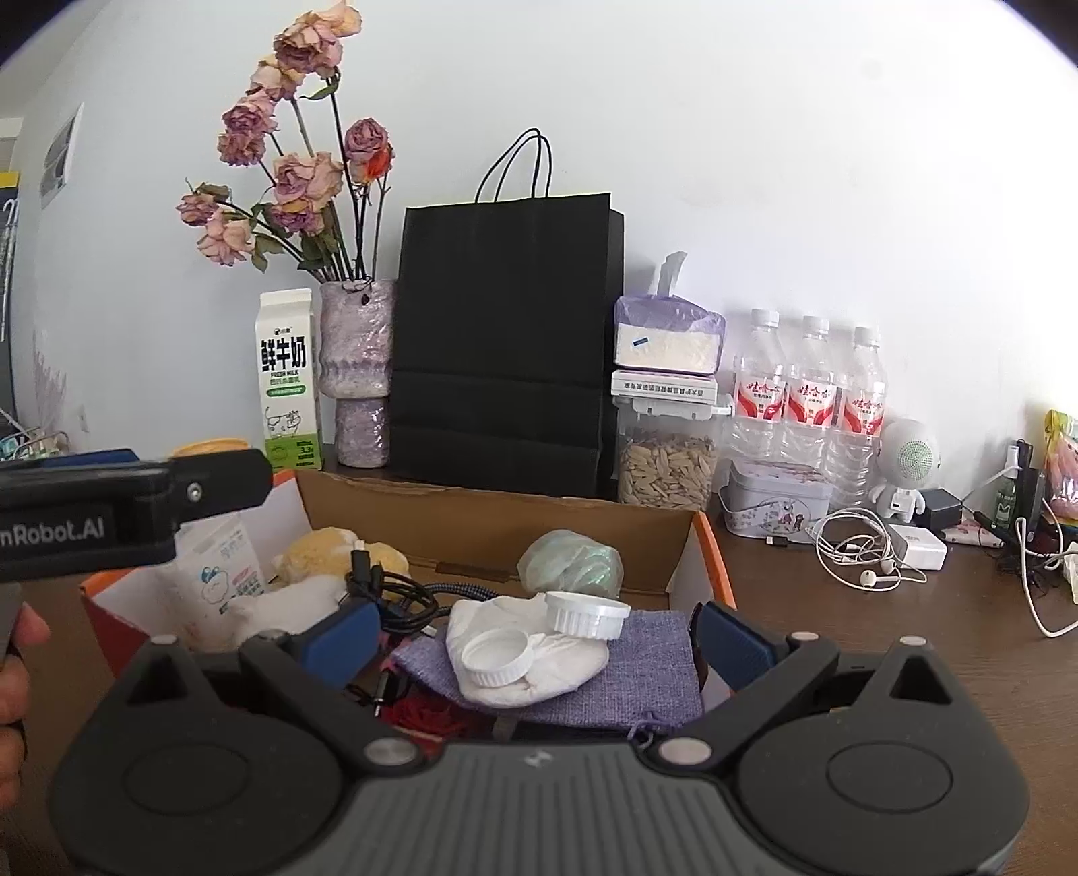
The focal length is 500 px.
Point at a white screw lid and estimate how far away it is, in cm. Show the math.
Pixel: (496, 658)
Opposite edges: (463, 668), (530, 646)
Size in the image = √((530 − 463)² + (668 − 646)²) = 71 px
True size ≈ 2.9 cm
Distance = focal length × true size / size in the image = 500 × 2.9 / 71 = 20.4 cm
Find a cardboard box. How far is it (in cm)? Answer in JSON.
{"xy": [455, 534], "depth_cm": 37.1}
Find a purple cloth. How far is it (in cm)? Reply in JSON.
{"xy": [649, 685], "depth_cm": 21.1}
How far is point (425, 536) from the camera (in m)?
0.377
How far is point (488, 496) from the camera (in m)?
0.356
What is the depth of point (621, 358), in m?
0.453
